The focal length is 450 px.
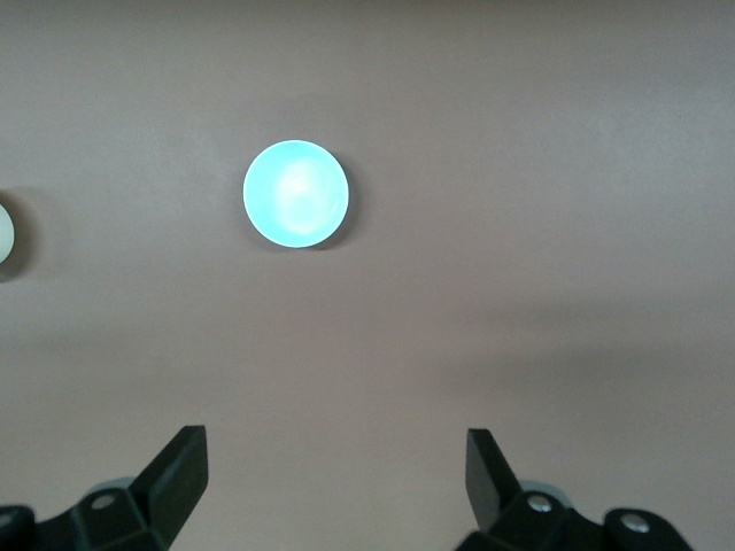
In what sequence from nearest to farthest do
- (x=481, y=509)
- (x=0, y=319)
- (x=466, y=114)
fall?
(x=481, y=509)
(x=466, y=114)
(x=0, y=319)

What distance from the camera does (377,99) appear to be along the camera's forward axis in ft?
1.740

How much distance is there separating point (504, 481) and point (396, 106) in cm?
48.9

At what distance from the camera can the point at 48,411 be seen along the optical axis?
59.3cm

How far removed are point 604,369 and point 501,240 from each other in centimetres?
21.5

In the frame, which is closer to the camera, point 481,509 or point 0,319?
point 481,509

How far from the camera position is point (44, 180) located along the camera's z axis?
1.810 feet

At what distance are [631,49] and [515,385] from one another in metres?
0.427

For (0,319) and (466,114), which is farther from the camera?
(0,319)

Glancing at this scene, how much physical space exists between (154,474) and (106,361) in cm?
55.0

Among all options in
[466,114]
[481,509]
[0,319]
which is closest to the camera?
[481,509]

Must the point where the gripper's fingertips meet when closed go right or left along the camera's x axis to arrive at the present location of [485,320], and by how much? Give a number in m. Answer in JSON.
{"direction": "right", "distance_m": 0.156}

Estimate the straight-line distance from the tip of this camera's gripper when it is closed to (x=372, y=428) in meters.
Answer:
0.444

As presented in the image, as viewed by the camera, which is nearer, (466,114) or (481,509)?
(481,509)

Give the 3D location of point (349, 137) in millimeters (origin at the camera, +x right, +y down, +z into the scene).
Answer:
(-25, -169, 537)

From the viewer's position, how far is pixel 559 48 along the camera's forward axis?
517 mm

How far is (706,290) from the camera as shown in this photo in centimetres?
55.1

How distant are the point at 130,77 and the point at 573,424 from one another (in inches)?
27.85

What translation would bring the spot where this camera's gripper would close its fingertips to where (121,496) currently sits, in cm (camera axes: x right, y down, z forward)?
(-5.1, -0.5, -5.5)

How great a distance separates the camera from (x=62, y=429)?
0.596 metres

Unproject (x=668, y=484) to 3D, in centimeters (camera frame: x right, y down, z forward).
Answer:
(39.7, 27.7, 58.6)

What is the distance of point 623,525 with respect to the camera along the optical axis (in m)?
0.096

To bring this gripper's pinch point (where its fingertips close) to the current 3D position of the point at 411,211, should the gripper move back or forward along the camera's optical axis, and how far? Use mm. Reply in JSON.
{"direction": "forward", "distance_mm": 383}

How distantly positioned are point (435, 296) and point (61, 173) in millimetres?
493

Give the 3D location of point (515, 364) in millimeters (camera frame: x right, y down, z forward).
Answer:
(185, 112, 569)

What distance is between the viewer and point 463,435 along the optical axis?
0.583m

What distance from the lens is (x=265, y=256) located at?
1.832 ft
